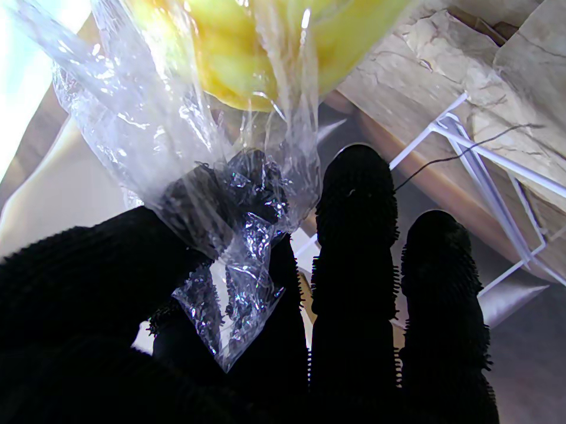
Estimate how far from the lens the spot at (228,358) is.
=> 94mm
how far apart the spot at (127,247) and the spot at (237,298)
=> 38mm
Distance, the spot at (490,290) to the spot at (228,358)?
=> 465mm
